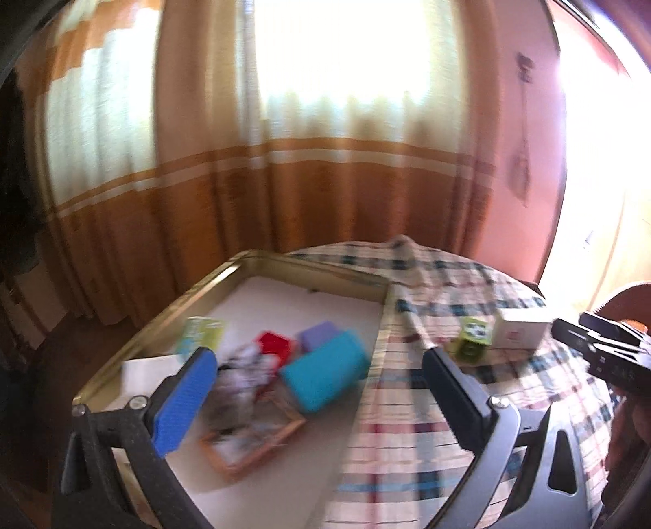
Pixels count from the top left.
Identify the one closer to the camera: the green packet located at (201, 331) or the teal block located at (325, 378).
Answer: teal block
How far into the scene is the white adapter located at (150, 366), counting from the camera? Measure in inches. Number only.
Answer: 5.8
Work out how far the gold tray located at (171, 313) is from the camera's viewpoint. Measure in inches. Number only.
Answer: 8.5
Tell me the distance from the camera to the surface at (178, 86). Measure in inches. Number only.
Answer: 16.5
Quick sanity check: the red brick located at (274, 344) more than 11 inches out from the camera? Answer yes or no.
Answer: No.
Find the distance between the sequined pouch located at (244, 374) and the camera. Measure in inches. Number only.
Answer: 5.7
